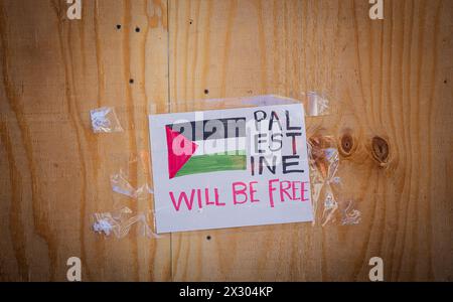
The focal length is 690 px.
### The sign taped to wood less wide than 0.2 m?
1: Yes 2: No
2

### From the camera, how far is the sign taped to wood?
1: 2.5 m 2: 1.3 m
2

